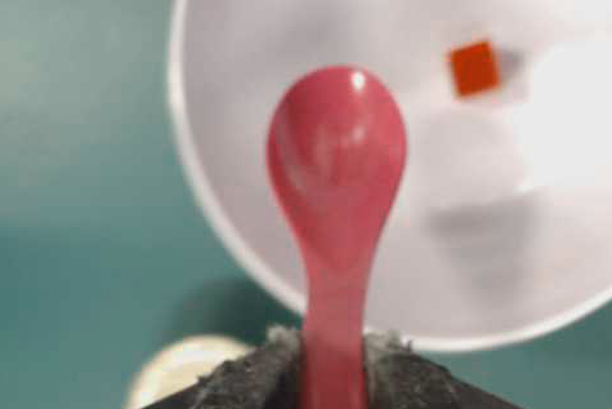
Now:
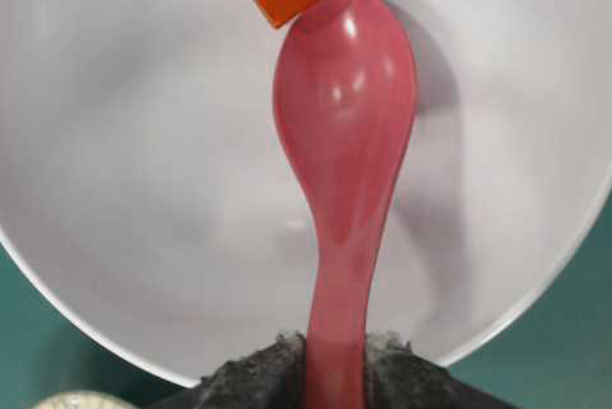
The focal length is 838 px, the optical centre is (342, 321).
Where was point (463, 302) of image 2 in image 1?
[579, 281]
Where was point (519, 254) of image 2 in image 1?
out of view
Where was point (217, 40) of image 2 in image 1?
[387, 61]
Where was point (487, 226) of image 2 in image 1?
[603, 225]
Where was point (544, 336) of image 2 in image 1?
out of view
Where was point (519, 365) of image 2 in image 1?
[610, 369]
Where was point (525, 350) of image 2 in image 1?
out of view
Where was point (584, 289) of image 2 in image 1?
out of view
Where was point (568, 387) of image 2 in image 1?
out of view
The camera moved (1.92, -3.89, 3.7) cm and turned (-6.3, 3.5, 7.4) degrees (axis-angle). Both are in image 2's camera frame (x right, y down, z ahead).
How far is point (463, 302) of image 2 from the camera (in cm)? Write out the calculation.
Same point in image 1: (579, 281)
Lens distortion: small
Without the rotation = (579, 281) rotated by (6.3, -3.5, -7.4) degrees = (514, 162)
Shift in y = 162 - 302 = -140 px
Pixels from centre = 162 - 321 = -159 px
Depth = (focal length * move down - pixels from centre * move ahead) / shift = (838 * (-3.89) - (-159) * 3.7) / (-140) = (-3259.82 - (-588.3)) / (-140) = -2671.52 / (-140) = 19.1 cm
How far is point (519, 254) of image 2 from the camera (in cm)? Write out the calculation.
Same point in image 1: out of view, so can't triangulate
Estimated depth ≈ 18.4 cm
